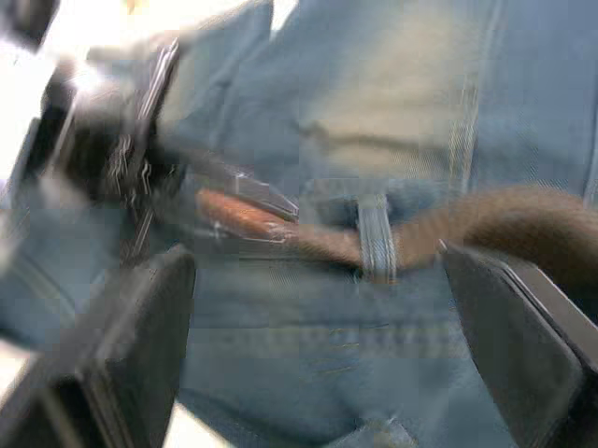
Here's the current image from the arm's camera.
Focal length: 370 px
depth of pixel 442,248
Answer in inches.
4.1 inches

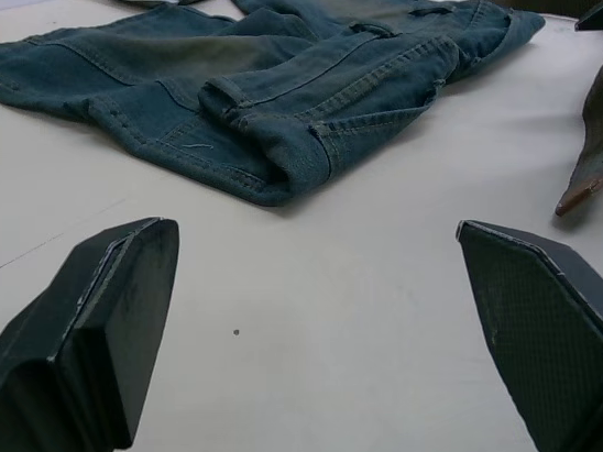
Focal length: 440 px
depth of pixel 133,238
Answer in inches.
2.9 inches

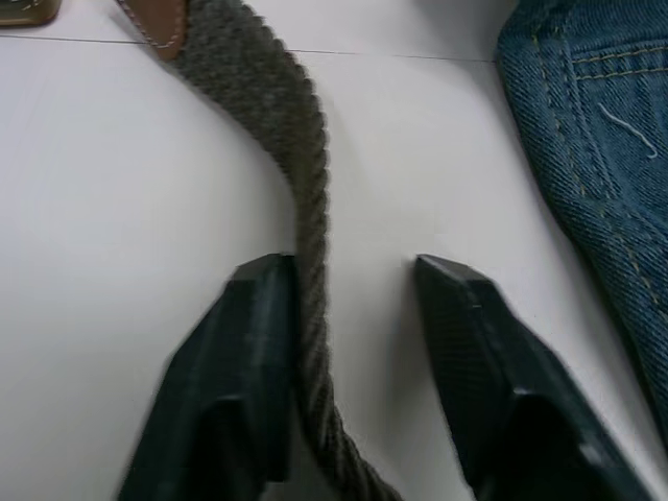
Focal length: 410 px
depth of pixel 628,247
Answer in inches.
3.8 inches

